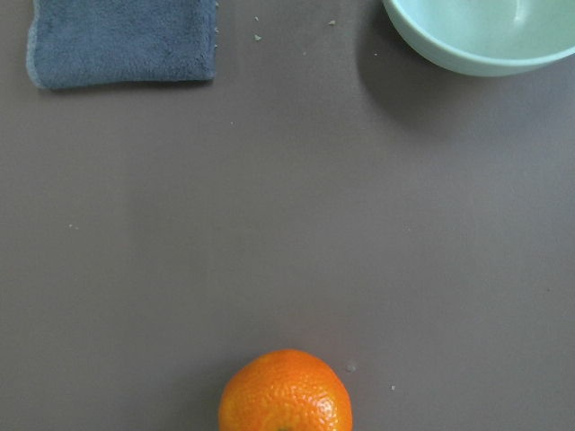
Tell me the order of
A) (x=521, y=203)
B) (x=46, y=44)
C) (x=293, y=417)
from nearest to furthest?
(x=293, y=417), (x=521, y=203), (x=46, y=44)

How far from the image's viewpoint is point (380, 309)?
256 mm

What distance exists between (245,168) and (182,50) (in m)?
0.09

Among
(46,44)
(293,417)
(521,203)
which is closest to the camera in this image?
(293,417)

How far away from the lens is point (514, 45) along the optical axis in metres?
0.25

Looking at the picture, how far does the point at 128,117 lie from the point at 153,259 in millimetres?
97

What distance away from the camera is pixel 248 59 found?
276 millimetres

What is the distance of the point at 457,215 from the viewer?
0.841 feet

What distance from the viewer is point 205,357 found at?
0.26m

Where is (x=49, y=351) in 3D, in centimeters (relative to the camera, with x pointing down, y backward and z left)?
(9.0, -27.1, 15.6)

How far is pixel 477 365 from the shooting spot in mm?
248

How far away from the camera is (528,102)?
0.848 feet

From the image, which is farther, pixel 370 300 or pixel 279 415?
pixel 370 300

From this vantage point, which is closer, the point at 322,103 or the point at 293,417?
the point at 293,417

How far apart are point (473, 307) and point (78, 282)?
0.25 metres

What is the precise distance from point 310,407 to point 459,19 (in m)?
0.24

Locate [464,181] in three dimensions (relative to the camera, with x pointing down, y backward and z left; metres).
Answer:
(-0.020, -0.258, -0.109)

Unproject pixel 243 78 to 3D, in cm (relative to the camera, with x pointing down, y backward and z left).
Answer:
(-9.0, -27.5, 3.0)

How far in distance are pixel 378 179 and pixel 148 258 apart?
0.16 meters

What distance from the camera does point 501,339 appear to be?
24.8cm

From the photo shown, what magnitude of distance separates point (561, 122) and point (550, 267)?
0.09m

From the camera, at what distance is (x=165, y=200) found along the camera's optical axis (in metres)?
0.27

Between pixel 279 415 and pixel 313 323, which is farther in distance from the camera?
pixel 313 323
